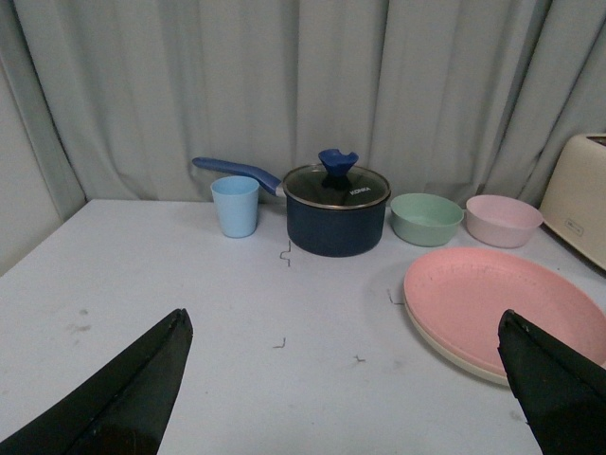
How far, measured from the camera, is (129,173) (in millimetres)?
693

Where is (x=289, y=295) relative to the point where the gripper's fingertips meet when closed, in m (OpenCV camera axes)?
(-0.027, 0.062, 0.404)

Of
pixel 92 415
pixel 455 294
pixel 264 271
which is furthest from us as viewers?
pixel 264 271

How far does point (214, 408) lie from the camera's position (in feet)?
1.187

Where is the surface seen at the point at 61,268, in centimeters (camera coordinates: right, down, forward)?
(-35.6, 5.3, 55.1)

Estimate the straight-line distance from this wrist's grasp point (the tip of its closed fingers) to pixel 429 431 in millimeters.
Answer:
309

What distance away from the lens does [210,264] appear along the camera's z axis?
0.561 m

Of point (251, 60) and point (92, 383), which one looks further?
point (251, 60)

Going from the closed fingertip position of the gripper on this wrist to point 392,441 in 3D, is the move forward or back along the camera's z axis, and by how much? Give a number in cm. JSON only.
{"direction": "forward", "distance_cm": 23.5}

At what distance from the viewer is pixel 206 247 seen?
1.969 ft

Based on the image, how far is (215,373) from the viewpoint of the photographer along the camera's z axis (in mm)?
395

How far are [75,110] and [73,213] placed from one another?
0.193 m

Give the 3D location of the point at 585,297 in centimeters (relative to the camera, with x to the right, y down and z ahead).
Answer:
(33.7, 7.6, 44.6)

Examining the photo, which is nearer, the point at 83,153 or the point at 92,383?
the point at 92,383

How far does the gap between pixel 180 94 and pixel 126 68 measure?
0.085m

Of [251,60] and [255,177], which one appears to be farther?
[255,177]

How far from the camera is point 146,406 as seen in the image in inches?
3.08

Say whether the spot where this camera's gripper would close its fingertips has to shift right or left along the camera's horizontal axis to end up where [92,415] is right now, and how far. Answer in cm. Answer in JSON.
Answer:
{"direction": "left", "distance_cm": 4.5}

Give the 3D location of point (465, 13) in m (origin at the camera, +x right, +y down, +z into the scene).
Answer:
(0.231, -0.312, 0.532)

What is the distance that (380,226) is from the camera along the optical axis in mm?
590

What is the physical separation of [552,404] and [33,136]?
0.721 m

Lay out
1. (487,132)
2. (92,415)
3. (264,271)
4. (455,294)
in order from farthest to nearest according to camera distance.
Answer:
1. (487,132)
2. (264,271)
3. (455,294)
4. (92,415)

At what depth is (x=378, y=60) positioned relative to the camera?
563 mm

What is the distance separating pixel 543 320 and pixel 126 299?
529 mm

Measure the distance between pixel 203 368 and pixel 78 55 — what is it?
49.9 centimetres

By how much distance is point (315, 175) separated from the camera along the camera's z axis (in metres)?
0.610

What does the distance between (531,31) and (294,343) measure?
0.560 m
